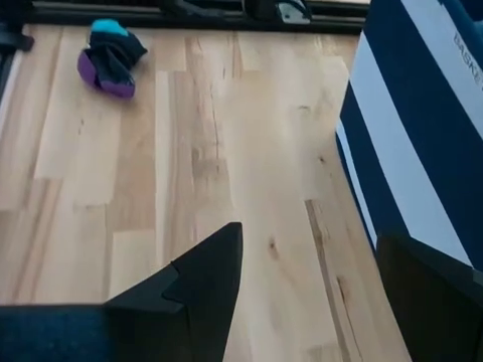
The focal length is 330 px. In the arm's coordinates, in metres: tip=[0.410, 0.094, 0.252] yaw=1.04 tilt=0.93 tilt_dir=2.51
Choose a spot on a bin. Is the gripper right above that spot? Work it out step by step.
Bin: pixel (431, 151)
Spot straight below the gripper: (259, 337)
Error right in the picture ~ 0.119 m
Error up in the picture ~ 0.115 m
Picture right, in the arm's axes = (cos(yaw), sin(yaw)) = (cos(1.04), sin(1.04)) = (0.506, 0.862)
Picture up, in the arm's axes = (-sin(yaw), cos(yaw)) = (-0.862, 0.506)
Move = error right * picture right + error up * picture up = 0.119 * (0.506, 0.862) + 0.115 * (-0.862, 0.506) = (-0.039, 0.161) m
Target = tip + move = (0.410, 0.094) + (-0.039, 0.161) = (0.371, 0.255) m
Length of the move = sqrt((-0.039)**2 + 0.161**2) = 0.166 m
Lined up (within 0.02 m)? 0.166 >= 0.02, so no
